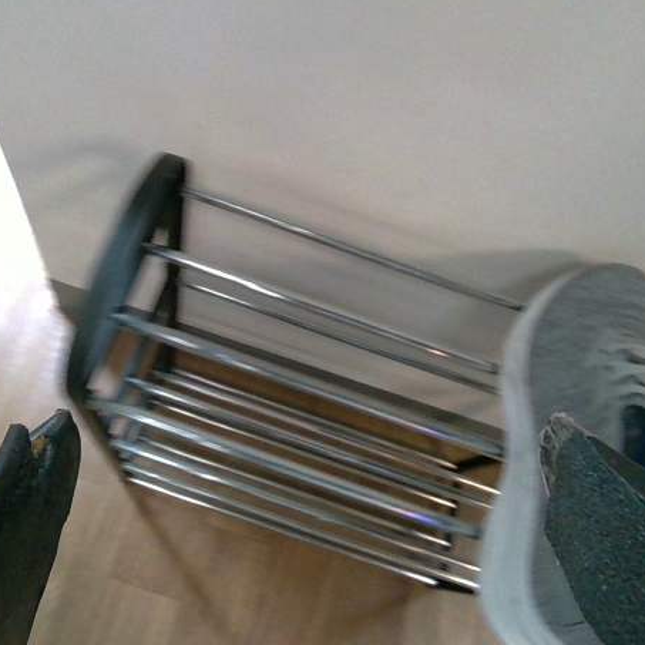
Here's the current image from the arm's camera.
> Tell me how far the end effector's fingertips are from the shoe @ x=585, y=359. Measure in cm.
About 29.2 centimetres
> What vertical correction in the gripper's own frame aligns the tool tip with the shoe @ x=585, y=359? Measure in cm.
11.9 centimetres down
